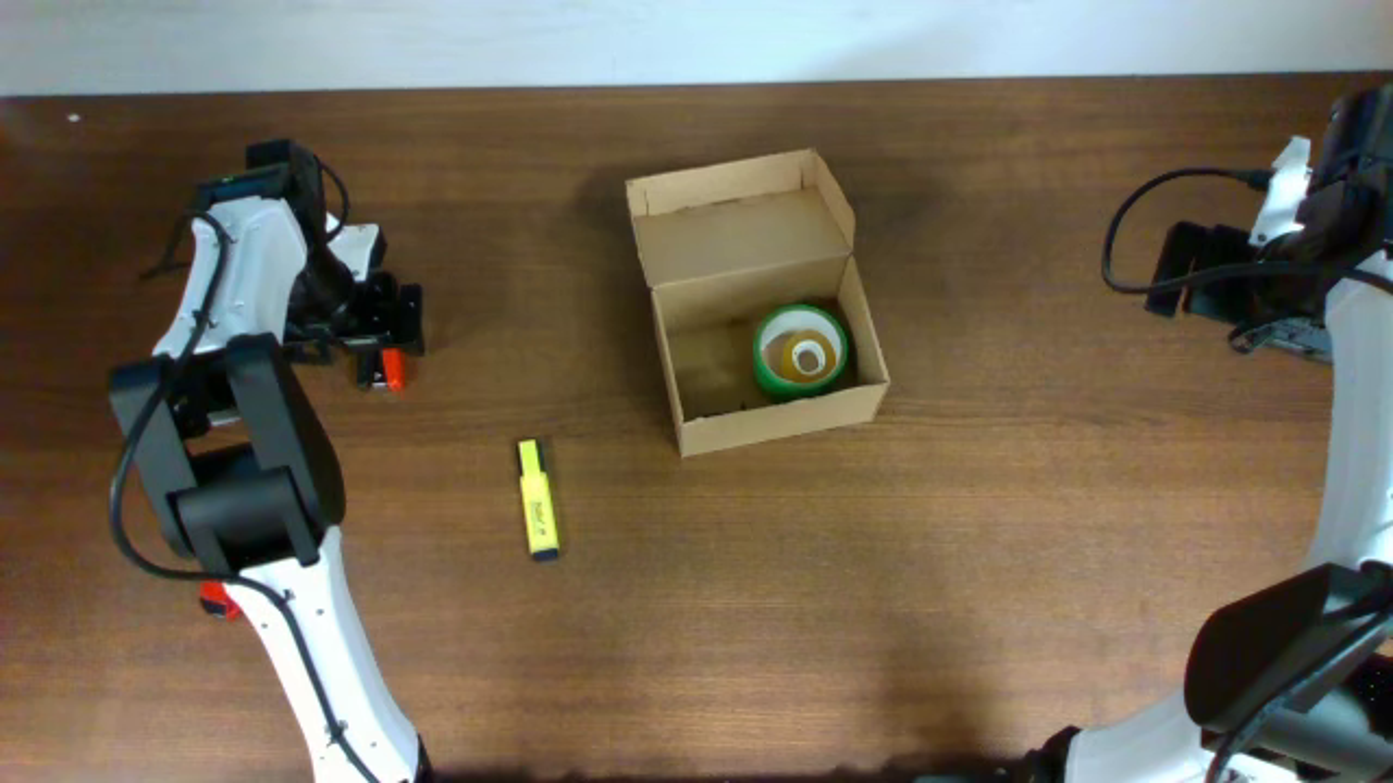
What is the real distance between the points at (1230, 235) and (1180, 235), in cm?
3.3
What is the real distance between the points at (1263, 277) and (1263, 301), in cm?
1.7
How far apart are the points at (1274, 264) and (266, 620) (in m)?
0.67
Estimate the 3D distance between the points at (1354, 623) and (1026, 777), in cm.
35.6
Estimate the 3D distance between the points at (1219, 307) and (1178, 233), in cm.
6.4
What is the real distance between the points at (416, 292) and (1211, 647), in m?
0.70
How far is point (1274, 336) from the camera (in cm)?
68.5
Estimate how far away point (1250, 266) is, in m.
0.67
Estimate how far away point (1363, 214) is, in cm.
52.2
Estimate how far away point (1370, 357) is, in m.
0.49
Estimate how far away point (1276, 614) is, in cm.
45.4
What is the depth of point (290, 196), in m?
0.72
